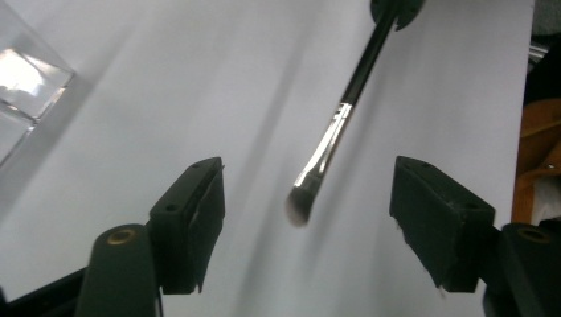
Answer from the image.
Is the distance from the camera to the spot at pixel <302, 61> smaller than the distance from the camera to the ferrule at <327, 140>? No.
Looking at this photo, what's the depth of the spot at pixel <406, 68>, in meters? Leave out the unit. 0.210
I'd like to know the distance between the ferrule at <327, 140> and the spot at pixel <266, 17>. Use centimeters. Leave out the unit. 14.7
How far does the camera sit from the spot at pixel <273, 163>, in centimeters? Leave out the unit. 18.0
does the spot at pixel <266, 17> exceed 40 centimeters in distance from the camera No.
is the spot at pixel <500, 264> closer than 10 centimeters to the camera Yes.
